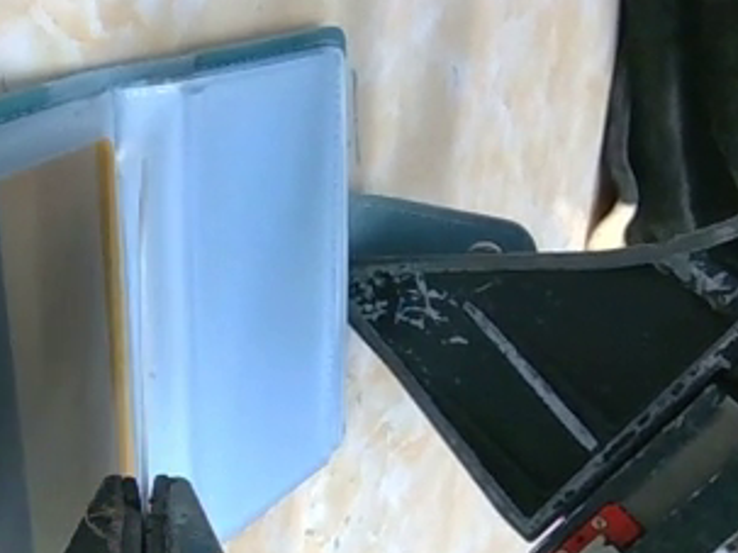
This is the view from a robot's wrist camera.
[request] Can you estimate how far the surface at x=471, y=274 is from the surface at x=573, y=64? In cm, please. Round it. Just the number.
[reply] 21
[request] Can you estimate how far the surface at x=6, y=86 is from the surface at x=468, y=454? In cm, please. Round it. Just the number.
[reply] 13
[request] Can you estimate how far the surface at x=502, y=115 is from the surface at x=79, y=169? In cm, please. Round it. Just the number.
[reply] 23
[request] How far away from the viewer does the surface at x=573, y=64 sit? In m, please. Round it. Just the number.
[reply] 0.44
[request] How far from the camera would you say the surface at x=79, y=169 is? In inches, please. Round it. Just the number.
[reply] 6
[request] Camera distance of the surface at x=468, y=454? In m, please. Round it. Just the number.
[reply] 0.24
